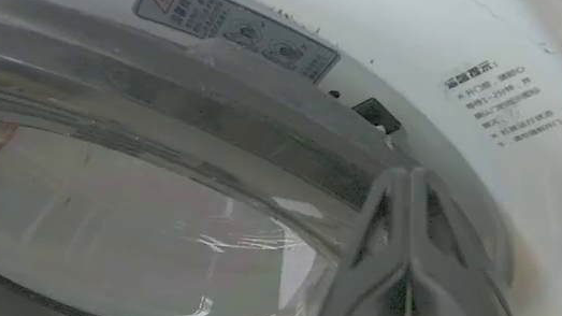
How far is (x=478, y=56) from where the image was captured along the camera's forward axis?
167 millimetres

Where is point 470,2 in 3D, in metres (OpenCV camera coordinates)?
(0.057, -0.048, 0.154)

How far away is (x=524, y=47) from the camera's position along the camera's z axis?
160mm

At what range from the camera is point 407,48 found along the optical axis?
0.565 feet

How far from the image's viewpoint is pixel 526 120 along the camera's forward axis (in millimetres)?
181

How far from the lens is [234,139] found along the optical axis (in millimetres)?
153

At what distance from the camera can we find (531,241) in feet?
0.76

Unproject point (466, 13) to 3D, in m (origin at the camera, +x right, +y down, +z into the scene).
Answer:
(0.057, -0.046, 0.156)

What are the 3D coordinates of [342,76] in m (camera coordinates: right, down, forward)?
(0.021, -0.028, 0.178)

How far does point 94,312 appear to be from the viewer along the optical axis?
1.566ft

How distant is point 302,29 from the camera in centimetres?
17.1

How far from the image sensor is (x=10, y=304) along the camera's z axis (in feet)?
1.53
